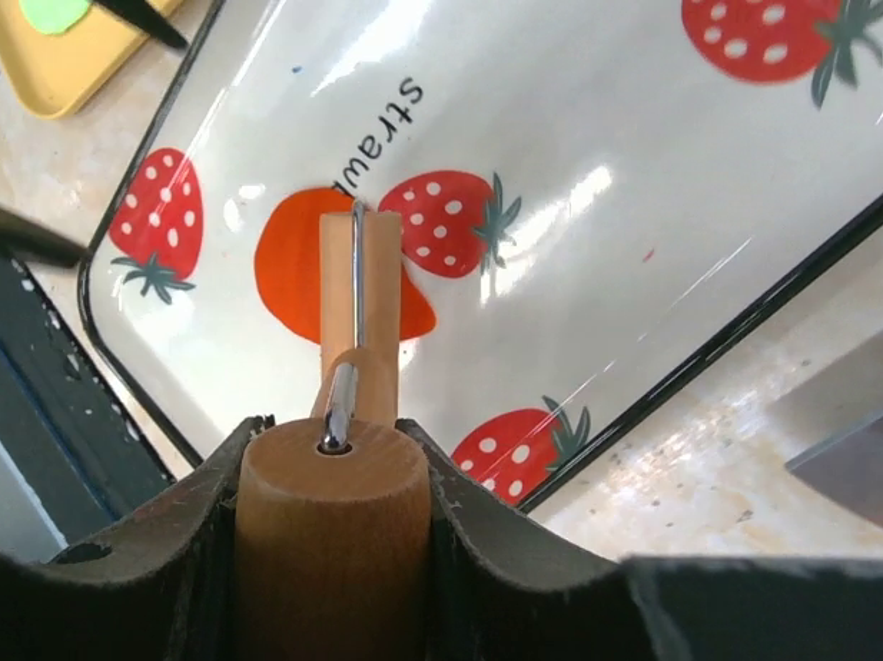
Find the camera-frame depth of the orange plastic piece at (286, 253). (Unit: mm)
316 millimeters
